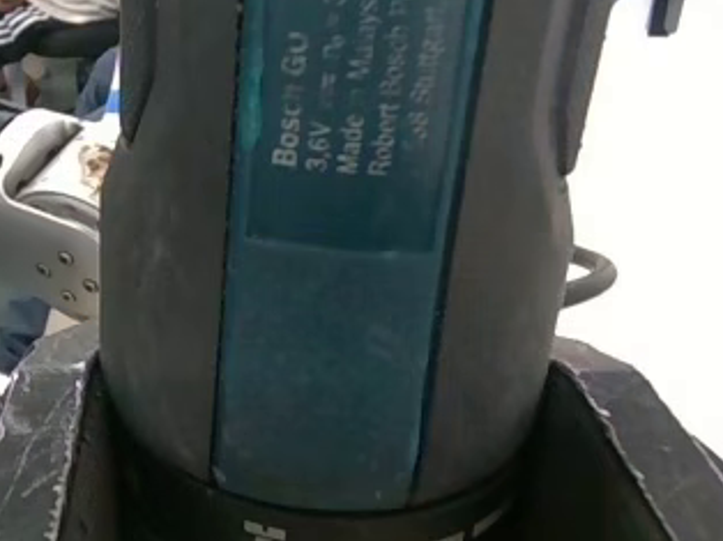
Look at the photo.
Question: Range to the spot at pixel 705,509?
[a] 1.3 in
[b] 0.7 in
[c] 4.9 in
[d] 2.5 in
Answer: [d]

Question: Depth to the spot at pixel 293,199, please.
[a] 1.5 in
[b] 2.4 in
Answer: [b]

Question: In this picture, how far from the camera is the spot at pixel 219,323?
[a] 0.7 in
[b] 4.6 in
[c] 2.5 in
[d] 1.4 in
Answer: [c]

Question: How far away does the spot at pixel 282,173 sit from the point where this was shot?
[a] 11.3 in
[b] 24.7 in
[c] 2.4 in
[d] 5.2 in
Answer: [c]

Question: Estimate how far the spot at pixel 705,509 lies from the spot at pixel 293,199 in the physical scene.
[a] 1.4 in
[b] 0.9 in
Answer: [a]

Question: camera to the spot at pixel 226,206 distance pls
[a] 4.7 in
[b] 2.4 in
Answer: [b]

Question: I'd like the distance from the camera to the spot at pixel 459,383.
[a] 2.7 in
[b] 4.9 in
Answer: [a]

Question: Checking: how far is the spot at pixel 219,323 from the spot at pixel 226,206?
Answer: 0.3 in

